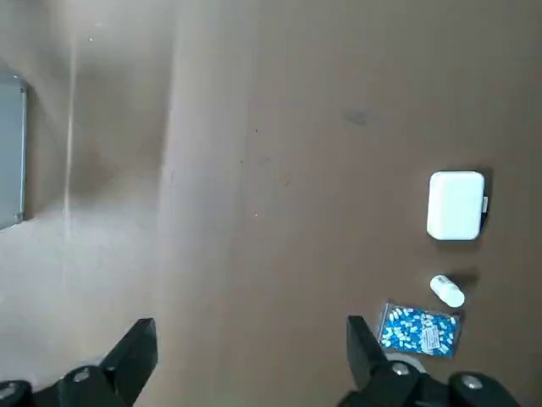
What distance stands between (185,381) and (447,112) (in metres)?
0.669

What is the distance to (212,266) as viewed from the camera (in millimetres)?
583

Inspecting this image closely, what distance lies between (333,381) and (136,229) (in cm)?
46.0

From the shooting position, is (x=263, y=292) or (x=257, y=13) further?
(x=263, y=292)

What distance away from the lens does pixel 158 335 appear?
614mm

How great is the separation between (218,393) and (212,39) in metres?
0.637

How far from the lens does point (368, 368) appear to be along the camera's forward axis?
0.107 meters

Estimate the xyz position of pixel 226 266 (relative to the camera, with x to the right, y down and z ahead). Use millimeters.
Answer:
(-81, 109, 581)

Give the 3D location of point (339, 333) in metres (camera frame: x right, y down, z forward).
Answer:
(0.122, 0.235, 0.596)

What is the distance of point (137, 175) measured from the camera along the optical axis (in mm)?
556

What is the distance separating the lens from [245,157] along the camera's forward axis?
543 millimetres

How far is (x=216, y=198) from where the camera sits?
558 mm

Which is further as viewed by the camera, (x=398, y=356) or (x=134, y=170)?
(x=398, y=356)

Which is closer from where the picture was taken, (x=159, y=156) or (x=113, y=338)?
(x=159, y=156)

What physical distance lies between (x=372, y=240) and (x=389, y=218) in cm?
4.7

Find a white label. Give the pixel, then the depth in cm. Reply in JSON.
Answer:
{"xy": [429, 338], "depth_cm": 57.7}

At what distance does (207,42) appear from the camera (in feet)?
1.675

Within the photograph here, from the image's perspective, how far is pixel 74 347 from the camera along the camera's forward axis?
627 mm
